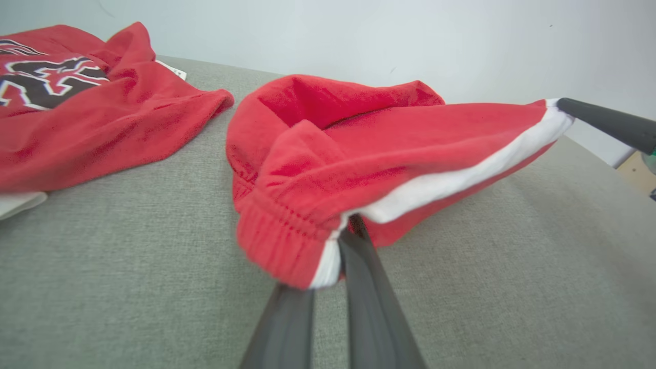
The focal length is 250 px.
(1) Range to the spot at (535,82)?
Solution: About 68.1cm from the camera.
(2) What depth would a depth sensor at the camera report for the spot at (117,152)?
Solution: I'd estimate 15.2cm.
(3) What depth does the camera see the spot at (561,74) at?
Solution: That's 68.0cm.
